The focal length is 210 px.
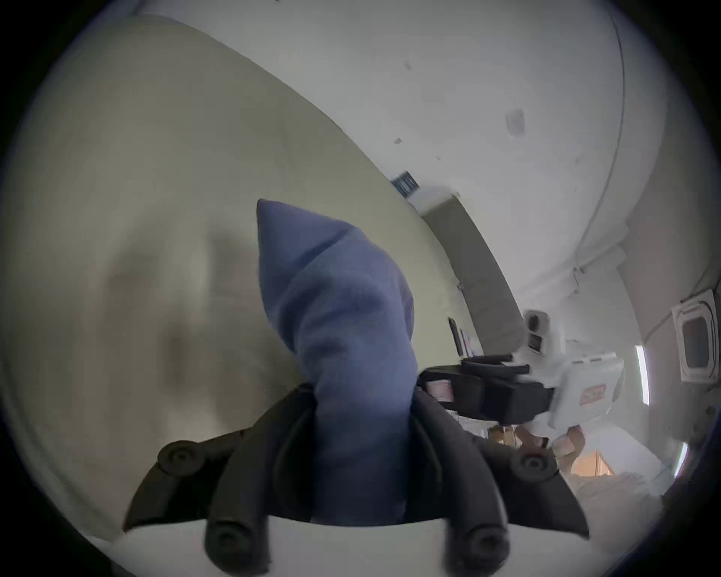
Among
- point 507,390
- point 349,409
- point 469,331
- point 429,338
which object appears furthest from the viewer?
point 469,331

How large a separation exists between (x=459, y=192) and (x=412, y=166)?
475mm

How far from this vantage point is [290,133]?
334 mm

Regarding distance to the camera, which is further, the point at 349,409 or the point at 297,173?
the point at 297,173

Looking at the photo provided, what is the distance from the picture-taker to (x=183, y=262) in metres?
0.117

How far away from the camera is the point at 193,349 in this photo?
10.4cm

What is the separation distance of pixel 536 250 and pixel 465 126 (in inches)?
98.73

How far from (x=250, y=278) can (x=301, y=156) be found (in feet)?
0.946

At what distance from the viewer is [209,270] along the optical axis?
13.4 centimetres

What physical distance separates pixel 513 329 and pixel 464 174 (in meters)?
1.069

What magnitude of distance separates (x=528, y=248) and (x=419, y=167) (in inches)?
88.87

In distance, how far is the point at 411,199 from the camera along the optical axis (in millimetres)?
1401

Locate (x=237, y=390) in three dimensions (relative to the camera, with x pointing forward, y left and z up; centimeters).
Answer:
(11.6, 8.2, -6.7)

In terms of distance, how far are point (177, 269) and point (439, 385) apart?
22.5cm

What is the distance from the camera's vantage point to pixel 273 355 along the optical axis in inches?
5.96

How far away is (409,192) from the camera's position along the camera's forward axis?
4.418 ft

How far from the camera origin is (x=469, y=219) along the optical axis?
1235 millimetres

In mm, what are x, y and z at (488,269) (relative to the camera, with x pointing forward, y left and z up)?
(1088, -735, 113)

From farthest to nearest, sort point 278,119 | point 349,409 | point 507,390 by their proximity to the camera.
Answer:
point 278,119 > point 507,390 > point 349,409

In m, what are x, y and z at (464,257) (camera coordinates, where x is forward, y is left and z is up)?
(1.188, -0.627, 0.192)

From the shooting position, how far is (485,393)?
141 millimetres

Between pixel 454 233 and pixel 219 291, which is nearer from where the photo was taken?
pixel 219 291

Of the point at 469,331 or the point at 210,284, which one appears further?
the point at 469,331
